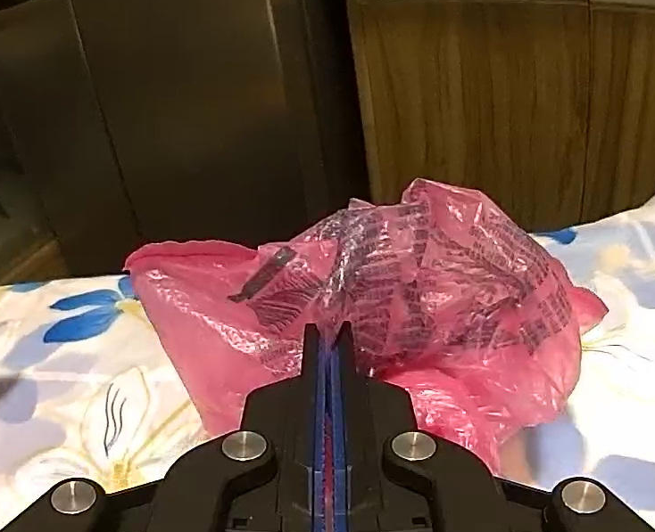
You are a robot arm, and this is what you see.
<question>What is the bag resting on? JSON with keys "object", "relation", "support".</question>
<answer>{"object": "bag", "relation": "on", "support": "cloth"}</answer>
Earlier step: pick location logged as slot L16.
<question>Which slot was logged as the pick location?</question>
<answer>Slot L16</answer>
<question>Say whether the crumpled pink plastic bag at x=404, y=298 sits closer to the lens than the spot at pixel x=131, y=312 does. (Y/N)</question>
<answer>Y.</answer>
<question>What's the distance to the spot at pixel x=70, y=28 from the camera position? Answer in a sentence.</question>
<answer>I'd estimate 72.3 cm.</answer>
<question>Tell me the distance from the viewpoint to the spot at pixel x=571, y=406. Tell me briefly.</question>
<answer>Somewhere near 20.1 cm.</answer>
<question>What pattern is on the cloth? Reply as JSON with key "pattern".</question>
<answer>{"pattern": "floral"}</answer>
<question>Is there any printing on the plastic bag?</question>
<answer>Yes, dark printing.</answer>
